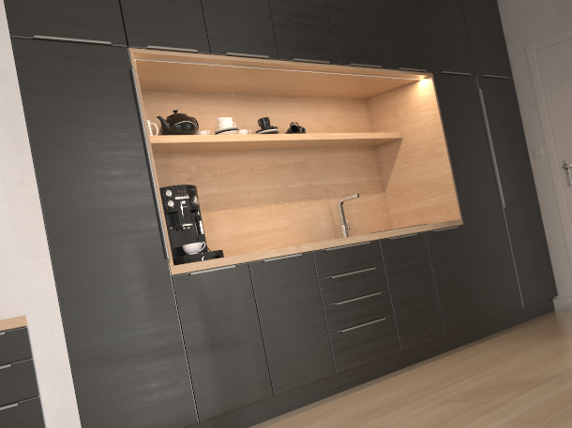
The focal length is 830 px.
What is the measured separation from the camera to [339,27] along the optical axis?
5.17m

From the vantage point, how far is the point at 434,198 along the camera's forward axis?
5905 millimetres

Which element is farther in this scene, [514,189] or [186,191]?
[514,189]

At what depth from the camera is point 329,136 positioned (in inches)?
214

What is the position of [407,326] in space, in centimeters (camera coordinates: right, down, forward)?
(75, 69, 510)

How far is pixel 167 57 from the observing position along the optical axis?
4.15m

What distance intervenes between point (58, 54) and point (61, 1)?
0.26 m

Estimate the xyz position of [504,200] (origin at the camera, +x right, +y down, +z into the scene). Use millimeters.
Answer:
(1641, -98, 6232)

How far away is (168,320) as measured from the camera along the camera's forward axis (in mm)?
3804

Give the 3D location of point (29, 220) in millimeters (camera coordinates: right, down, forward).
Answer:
(-1041, 27, 3399)

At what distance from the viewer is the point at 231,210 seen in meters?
5.04

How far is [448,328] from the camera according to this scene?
5419 mm

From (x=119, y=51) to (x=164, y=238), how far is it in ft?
2.93

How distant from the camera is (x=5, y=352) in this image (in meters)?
3.22

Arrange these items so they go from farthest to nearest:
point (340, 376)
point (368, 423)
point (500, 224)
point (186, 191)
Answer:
point (500, 224), point (340, 376), point (186, 191), point (368, 423)

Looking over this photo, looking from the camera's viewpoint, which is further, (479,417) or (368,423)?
(368,423)

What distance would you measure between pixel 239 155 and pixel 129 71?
136 centimetres

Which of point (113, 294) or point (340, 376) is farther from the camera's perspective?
point (340, 376)

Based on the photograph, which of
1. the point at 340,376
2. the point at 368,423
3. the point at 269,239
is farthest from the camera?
the point at 269,239

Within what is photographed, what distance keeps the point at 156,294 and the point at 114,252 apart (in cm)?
28

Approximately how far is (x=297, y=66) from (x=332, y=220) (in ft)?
4.19

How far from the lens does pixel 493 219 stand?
6096 millimetres

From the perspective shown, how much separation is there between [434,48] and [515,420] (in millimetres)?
3443
